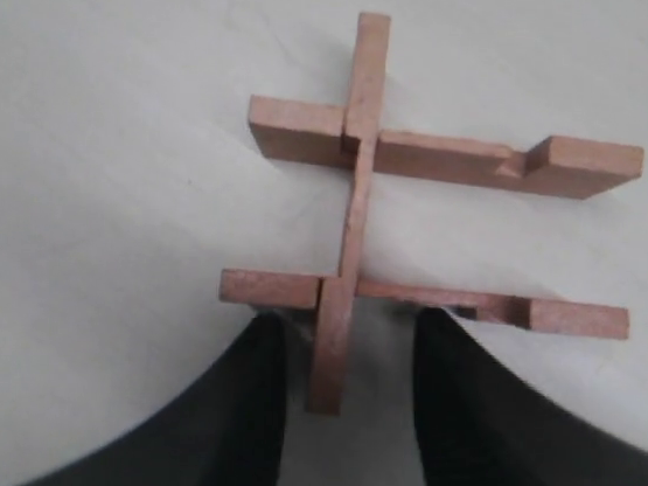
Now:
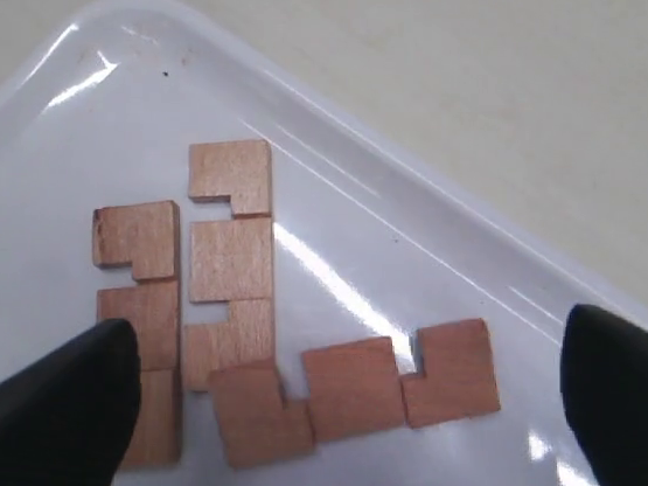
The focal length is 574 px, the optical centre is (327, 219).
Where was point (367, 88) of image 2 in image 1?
out of view
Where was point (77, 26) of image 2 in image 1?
out of view
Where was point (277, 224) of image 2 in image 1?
out of view
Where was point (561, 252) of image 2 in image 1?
out of view
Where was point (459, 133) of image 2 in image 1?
out of view
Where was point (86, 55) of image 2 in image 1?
out of view
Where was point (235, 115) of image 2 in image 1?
out of view
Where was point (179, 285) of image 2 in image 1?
out of view
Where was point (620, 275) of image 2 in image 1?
out of view
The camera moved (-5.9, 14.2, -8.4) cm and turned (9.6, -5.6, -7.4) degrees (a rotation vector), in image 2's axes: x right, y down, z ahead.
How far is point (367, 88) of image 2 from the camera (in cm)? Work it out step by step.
Same point in image 1: out of view, so can't triangulate
Estimated depth: about 19.1 cm
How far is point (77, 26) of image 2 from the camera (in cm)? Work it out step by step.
Same point in image 1: out of view, so can't triangulate
Estimated depth: about 19.4 cm
